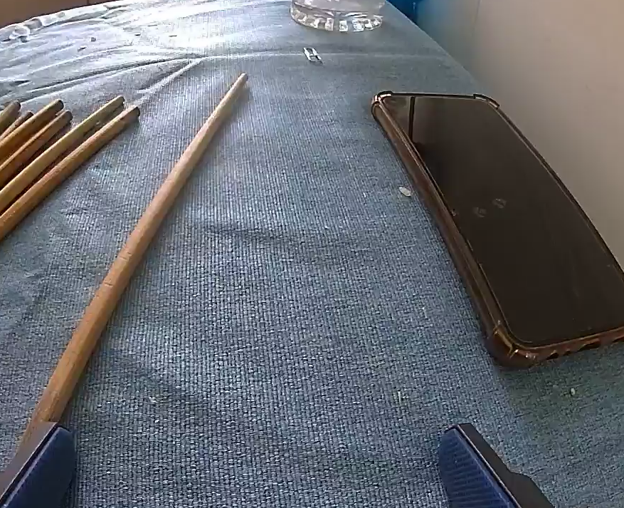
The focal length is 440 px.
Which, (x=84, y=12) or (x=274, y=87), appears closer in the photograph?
(x=274, y=87)

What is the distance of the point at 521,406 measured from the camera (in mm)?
121

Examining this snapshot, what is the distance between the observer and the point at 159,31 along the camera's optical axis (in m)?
0.31

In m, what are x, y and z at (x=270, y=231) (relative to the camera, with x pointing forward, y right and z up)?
(0.161, -0.015, 0.008)

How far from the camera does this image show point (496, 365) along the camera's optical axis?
13.1 cm

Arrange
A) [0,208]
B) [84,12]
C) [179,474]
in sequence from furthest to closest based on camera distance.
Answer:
[84,12] → [0,208] → [179,474]

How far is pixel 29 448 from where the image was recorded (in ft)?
0.26

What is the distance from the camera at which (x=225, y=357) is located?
0.12 m

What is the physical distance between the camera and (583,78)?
29.7 cm

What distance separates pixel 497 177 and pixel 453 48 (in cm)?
41.1

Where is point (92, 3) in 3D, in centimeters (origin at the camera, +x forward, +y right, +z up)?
(108.6, -64.8, 81.2)

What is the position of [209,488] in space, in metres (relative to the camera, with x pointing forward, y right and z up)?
(0.098, -0.025, -0.060)

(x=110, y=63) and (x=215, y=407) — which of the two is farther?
(x=110, y=63)

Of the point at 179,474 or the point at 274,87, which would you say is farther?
the point at 274,87

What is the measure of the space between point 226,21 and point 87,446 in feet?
1.11

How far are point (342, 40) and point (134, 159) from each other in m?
0.20

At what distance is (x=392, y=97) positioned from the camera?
0.23 metres

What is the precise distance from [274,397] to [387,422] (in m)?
0.03

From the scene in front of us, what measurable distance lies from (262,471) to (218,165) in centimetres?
13.0

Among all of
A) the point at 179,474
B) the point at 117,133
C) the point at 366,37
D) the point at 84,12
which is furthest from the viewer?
the point at 84,12

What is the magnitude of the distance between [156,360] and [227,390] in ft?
0.08

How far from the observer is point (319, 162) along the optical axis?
19.3cm

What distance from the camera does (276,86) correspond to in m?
0.24
